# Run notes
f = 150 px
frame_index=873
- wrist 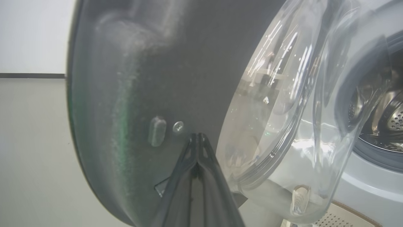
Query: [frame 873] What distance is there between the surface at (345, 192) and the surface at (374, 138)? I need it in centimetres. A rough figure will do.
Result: Around 17cm.
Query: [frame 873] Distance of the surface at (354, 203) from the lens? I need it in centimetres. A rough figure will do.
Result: Around 41cm.
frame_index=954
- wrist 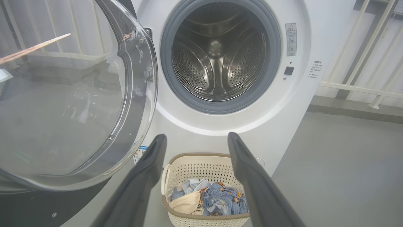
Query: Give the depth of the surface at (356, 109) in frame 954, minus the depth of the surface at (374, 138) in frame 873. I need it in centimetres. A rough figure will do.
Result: 89cm.
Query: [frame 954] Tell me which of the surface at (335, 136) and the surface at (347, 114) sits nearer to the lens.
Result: The surface at (335, 136).
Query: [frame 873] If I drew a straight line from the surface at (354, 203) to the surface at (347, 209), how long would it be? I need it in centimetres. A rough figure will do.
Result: Around 3cm.
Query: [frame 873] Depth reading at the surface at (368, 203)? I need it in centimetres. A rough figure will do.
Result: Around 39cm.
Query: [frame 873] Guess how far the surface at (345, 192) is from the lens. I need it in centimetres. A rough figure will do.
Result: Around 42cm.
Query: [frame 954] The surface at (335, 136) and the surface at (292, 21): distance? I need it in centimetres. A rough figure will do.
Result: Around 97cm.
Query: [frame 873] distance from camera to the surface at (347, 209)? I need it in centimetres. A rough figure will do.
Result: Around 42cm.
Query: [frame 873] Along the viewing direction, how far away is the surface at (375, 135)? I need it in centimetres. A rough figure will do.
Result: Around 35cm.
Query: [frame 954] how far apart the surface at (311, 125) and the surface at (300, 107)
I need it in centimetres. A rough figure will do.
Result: Around 78cm.
